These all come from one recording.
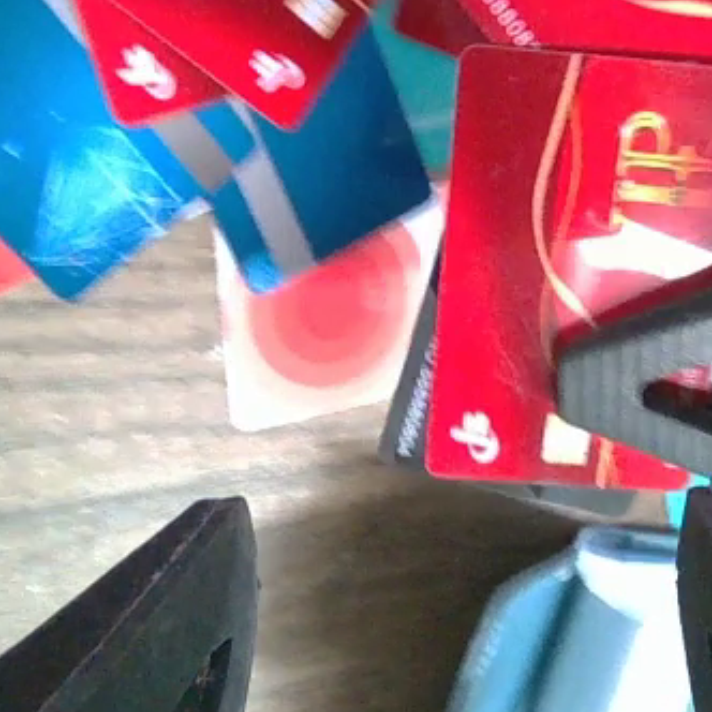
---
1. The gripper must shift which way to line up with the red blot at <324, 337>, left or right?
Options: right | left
left
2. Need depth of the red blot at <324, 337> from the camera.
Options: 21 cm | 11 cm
21 cm
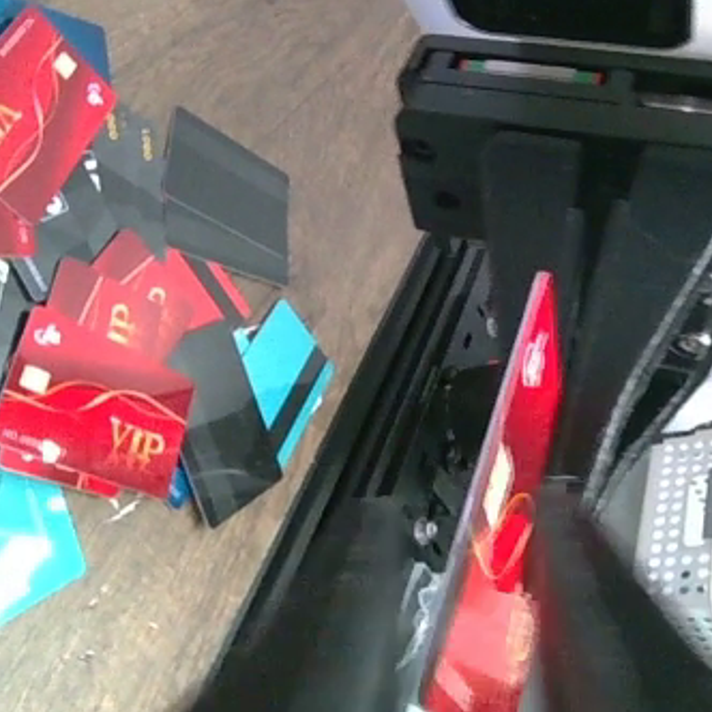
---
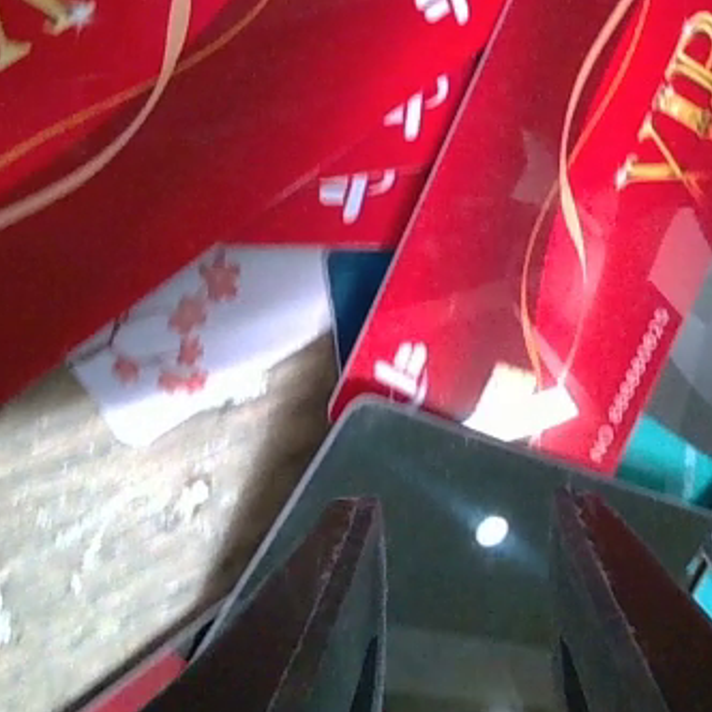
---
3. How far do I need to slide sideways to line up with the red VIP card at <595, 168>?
2 cm to the right
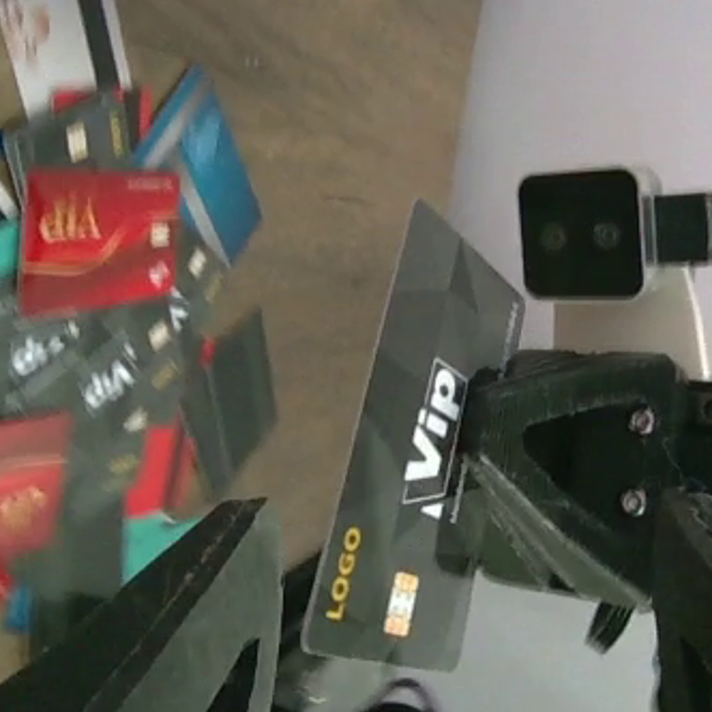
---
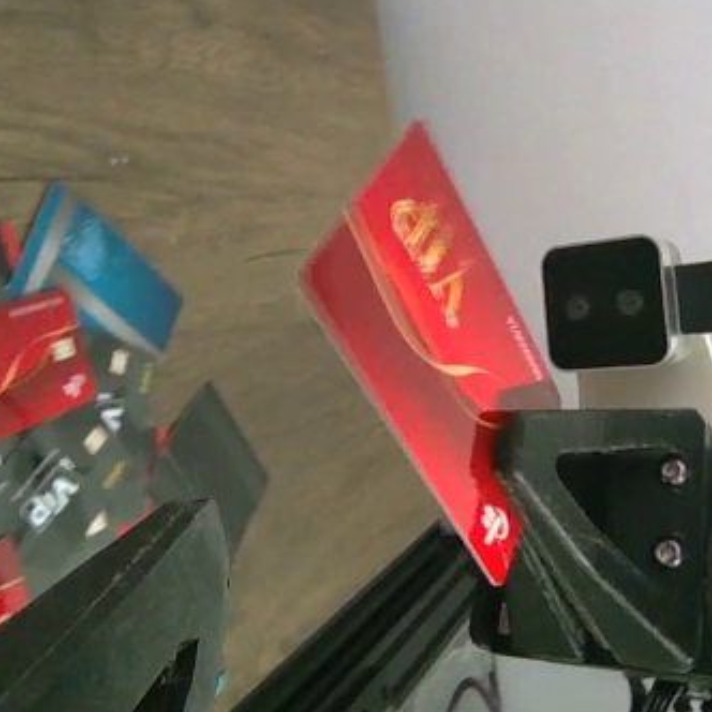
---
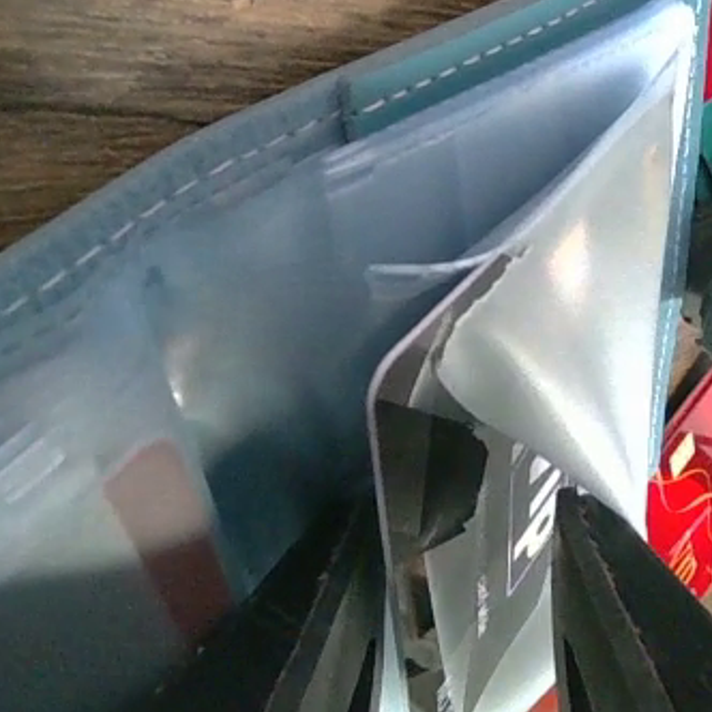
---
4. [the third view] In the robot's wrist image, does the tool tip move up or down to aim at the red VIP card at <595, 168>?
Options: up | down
up
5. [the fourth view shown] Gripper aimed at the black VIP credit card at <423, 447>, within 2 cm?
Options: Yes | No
No
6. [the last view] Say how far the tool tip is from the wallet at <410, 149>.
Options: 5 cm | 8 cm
5 cm
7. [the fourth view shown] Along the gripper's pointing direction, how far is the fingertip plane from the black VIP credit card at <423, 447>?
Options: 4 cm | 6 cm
6 cm
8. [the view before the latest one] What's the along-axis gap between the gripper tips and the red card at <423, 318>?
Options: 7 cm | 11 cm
7 cm
